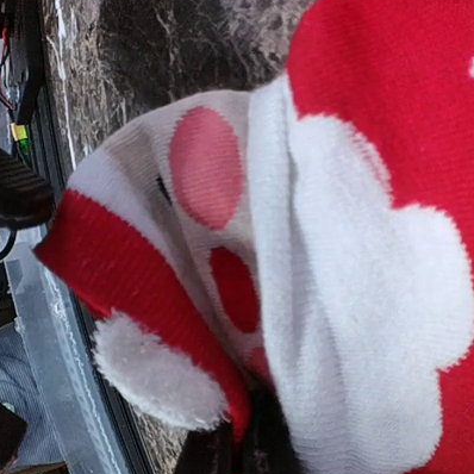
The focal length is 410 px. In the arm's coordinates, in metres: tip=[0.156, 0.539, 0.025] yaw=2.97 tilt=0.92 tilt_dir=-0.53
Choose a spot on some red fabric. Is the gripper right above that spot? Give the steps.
Red fabric: at (111, 266)
Where the gripper would land: (264, 402)
Offset right in the picture ≈ -0.011 m
Offset up in the picture ≈ 0.034 m
Picture right, in the arm's axes = (cos(yaw), sin(yaw)) = (cos(2.97), sin(2.97)) = (-0.985, 0.171)
Picture up, in the arm's axes = (-sin(yaw), cos(yaw)) = (-0.171, -0.985)
Move = offset right * picture right + offset up * picture up = -0.011 * (-0.985, 0.171) + 0.034 * (-0.171, -0.985) = (0.005, -0.035) m
Target = tip + move = (0.156, 0.539) + (0.005, -0.035) = (0.161, 0.504) m
Distance to move = sqrt(0.005^2 + (-0.035)^2) = 0.035 m
Lined up (within 0.02 m)? 0.035 >= 0.02, so no
